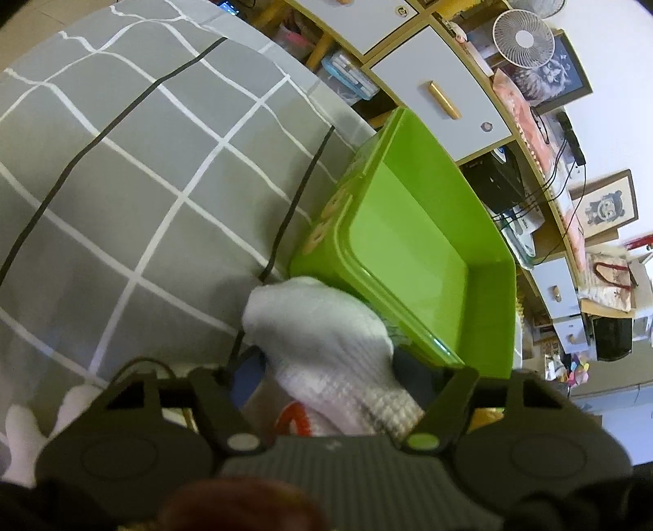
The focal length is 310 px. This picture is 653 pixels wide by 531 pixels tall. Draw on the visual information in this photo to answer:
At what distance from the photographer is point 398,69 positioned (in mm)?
604

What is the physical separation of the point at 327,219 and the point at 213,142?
0.10 m

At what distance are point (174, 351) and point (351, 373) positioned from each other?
0.301 feet

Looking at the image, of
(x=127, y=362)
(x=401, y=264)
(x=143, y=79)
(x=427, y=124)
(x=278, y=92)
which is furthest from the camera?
(x=427, y=124)

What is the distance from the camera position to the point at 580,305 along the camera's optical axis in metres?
1.07

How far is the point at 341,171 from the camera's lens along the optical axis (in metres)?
0.27

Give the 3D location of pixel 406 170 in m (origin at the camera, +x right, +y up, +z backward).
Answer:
(0.080, 0.122, -0.313)

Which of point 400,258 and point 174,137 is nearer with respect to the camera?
point 174,137

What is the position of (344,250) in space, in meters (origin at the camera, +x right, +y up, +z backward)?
(0.006, 0.016, -0.153)

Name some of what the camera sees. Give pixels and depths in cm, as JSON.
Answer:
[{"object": "white glove", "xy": [326, 347], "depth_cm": 13.8}, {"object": "gray checked cloth", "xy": [123, 171], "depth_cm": 13.6}]

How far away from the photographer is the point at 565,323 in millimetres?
1208

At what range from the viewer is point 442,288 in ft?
1.09

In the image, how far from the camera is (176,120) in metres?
0.16

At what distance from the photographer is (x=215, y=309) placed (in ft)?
0.53

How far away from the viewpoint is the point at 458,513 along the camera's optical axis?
37 mm

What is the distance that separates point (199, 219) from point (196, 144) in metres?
0.05

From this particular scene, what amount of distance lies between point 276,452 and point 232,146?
19.7 centimetres

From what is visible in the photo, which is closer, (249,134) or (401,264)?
(249,134)
